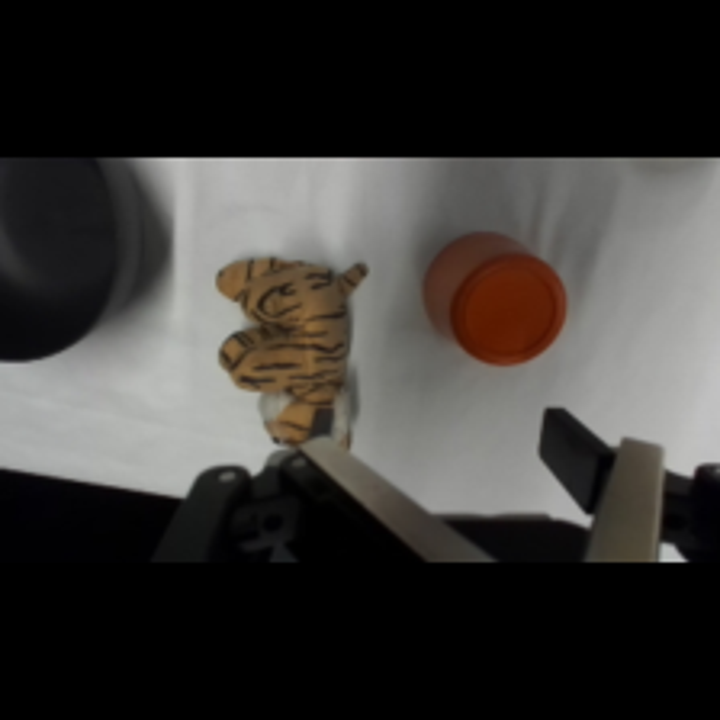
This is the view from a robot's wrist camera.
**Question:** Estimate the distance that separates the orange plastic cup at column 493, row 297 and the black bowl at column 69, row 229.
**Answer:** 0.300 m

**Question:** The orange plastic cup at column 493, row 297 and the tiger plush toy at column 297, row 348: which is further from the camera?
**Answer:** The tiger plush toy

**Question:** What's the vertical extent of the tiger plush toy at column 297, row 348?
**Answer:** 0.082 m

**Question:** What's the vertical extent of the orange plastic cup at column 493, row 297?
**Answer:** 0.082 m

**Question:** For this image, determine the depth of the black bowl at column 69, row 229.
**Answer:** 0.283 m

